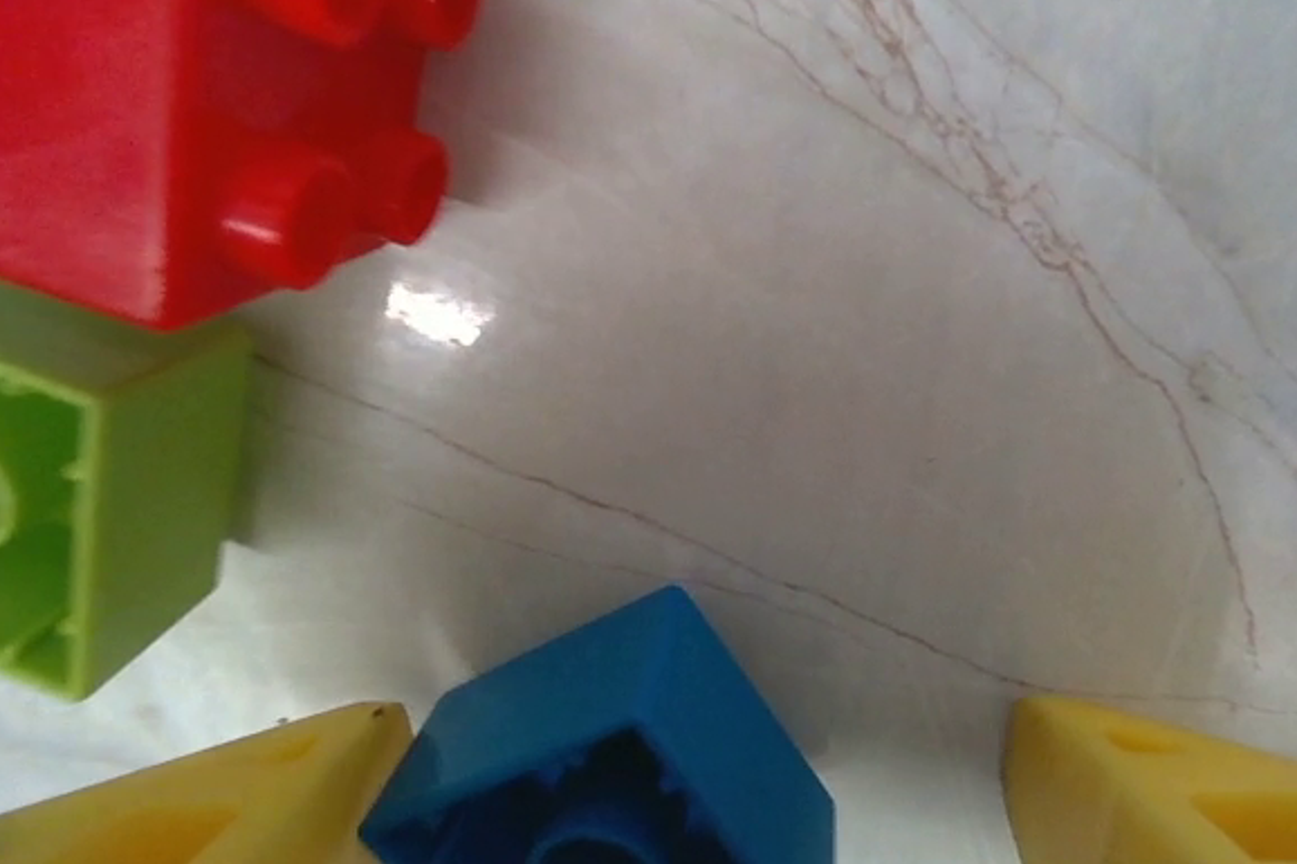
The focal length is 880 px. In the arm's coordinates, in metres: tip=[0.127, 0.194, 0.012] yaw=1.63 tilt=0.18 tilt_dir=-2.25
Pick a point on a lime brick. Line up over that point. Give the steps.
Lime brick: at (99, 524)
Spot straight below the gripper: (708, 746)
Error right in the image ≈ -0.046 m
Error up in the image ≈ 0.032 m
Image right, in the arm's axes = (cos(yaw), sin(yaw)) = (cos(1.63), sin(1.63)) = (-0.059, 0.998)
Image up, in the arm's axes = (-sin(yaw), cos(yaw)) = (-0.998, -0.059)
Move = error right × image right + error up × image up = -0.046 × (-0.059, 0.998) + 0.032 × (-0.998, -0.059) = (-0.029, -0.048) m
New position = tip + move = (0.127, 0.194) + (-0.029, -0.048) = (0.098, 0.146) m
Length of the move = √((-0.029)² + (-0.048)²) = 0.056 m
Lined up before moving (within 0.02 m)? 0.056 ≥ 0.02, so no
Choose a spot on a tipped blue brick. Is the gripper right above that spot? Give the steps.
Tipped blue brick: at (618, 793)
Spot straight below the gripper: (708, 746)
Error right in the image ≈ -0.006 m
Error up in the image ≈ 0.005 m, ignoring height (the point only appears below the landing spot because of the viewpoint)
Image right, in the arm's axes = (cos(yaw), sin(yaw)) = (cos(1.63), sin(1.63)) = (-0.059, 0.998)
Image up, in the arm's axes = (-sin(yaw), cos(yaw)) = (-0.998, -0.059)
Move = error right × image right + error up × image up = -0.006 × (-0.059, 0.998) + 0.005 × (-0.998, -0.059) = (-0.005, -0.006) m
New position = tip + move = (0.127, 0.194) + (-0.005, -0.006) = (0.122, 0.188) m
Length of the move = √((-0.005)² + (-0.006)²) = 0.008 m
Lined up (within 0.02 m)? 0.008 < 0.02, so yes
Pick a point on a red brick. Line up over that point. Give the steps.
Red brick: at (200, 75)
Spot straight below the gripper: (708, 746)
Error right in the image ≈ -0.024 m
Error up in the image ≈ 0.066 m
Image right, in the arm's axes = (cos(yaw), sin(yaw)) = (cos(1.63), sin(1.63)) = (-0.059, 0.998)
Image up, in the arm's axes = (-sin(yaw), cos(yaw)) = (-0.998, -0.059)
Move = error right × image right + error up × image up = -0.024 × (-0.059, 0.998) + 0.066 × (-0.998, -0.059) = (-0.064, -0.028) m
New position = tip + move = (0.127, 0.194) + (-0.064, -0.028) = (0.063, 0.166) m
Length of the move = √((-0.064)² + (-0.028)²) = 0.070 m
Lined up before moving (within 0.02 m)? 0.070 ≥ 0.02, so no
